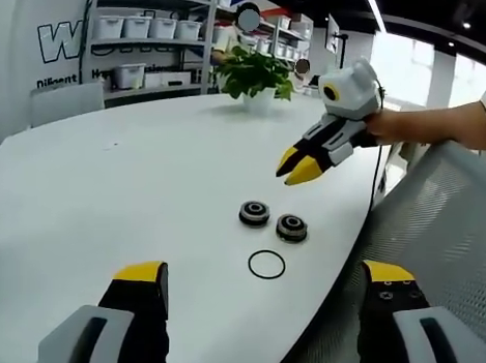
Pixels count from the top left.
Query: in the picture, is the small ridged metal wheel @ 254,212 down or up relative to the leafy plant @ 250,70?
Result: down
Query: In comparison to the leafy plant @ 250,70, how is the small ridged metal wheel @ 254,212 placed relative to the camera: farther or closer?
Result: closer
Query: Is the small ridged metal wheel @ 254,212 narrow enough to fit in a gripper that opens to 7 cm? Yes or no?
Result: yes
